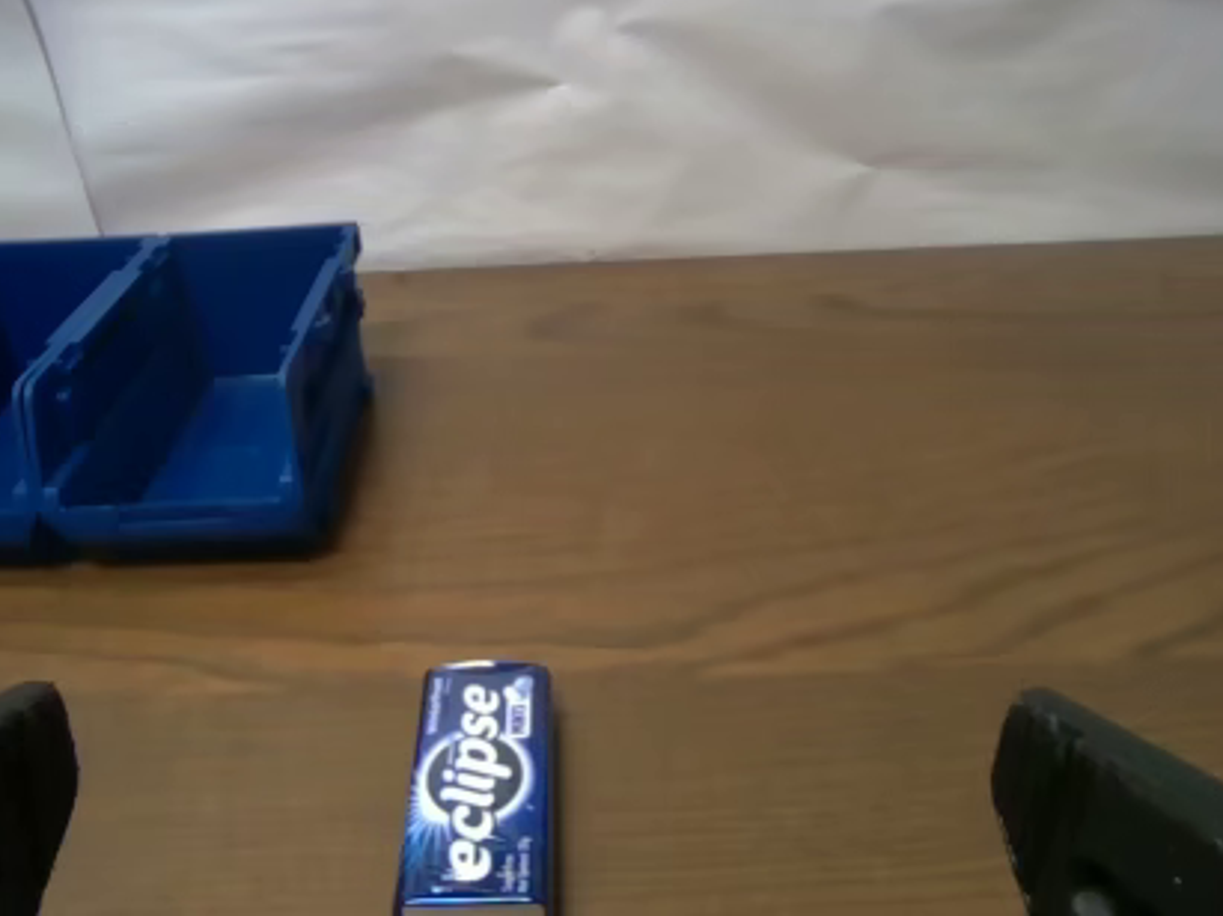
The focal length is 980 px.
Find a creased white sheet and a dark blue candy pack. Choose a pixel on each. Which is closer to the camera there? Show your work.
Creased white sheet: at (602, 52), depth ~ 53.4 cm
Dark blue candy pack: at (477, 840), depth ~ 24.3 cm
Depths: 24.3 < 53.4
Answer: dark blue candy pack
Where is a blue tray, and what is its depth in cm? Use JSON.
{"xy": [87, 426], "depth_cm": 37.8}
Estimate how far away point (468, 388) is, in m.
0.489
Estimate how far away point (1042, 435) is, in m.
0.429
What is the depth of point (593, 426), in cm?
45.4
